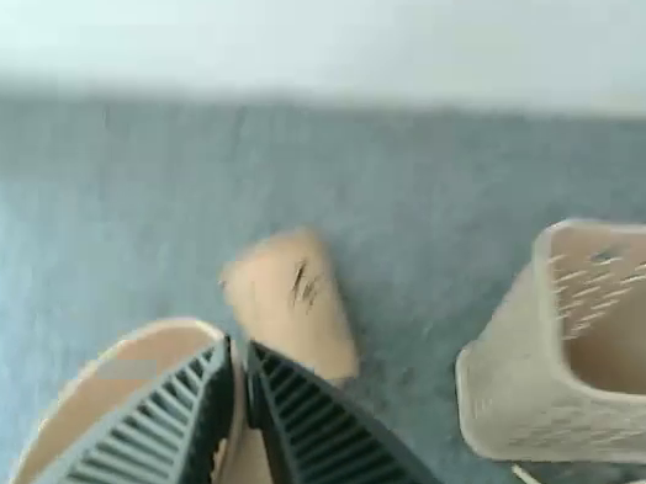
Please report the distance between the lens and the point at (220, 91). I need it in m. about 0.481 metres
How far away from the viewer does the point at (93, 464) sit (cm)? about 8.5 centimetres
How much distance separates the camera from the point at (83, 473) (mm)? about 82 millimetres
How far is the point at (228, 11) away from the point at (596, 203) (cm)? about 30.9 centimetres
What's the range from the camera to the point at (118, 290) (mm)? about 393 millimetres
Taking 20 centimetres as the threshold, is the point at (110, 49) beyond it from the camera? yes
